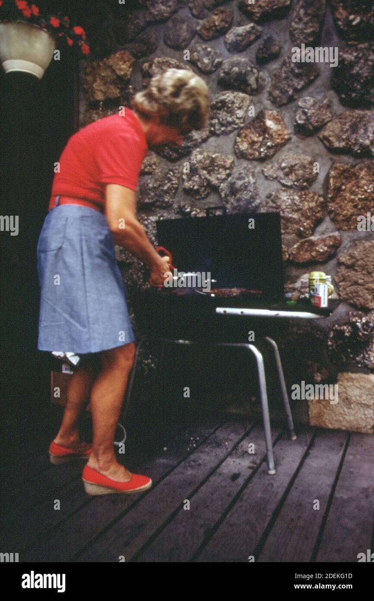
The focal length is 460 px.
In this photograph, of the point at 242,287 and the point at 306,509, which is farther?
the point at 242,287

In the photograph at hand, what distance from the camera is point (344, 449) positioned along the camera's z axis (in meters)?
2.38

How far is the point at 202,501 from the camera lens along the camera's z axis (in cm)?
193

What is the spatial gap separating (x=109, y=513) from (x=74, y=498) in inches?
8.2

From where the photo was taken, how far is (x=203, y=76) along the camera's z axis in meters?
2.88

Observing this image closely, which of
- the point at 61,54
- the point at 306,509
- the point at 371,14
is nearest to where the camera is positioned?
the point at 306,509

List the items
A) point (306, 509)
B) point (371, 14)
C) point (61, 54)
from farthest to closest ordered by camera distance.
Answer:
1. point (61, 54)
2. point (371, 14)
3. point (306, 509)

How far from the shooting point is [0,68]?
8.70 feet

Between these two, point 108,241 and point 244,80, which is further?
point 244,80

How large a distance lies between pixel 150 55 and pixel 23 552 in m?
2.88

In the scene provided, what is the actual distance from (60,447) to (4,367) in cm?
74

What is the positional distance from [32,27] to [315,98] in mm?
1557

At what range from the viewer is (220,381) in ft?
9.57

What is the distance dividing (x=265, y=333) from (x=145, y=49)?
6.60 ft

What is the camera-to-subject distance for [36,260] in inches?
118

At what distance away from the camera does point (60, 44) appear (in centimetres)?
305

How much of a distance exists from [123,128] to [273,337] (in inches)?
59.8

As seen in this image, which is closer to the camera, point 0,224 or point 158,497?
point 158,497

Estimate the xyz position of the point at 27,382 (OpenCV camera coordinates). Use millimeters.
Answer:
(-994, 509, 2885)

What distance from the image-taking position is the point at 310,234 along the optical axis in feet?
8.71

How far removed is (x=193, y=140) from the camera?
115 inches

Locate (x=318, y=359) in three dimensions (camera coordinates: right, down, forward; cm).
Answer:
(76, 34, 266)

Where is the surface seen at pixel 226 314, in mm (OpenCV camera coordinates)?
(178, 62, 2105)
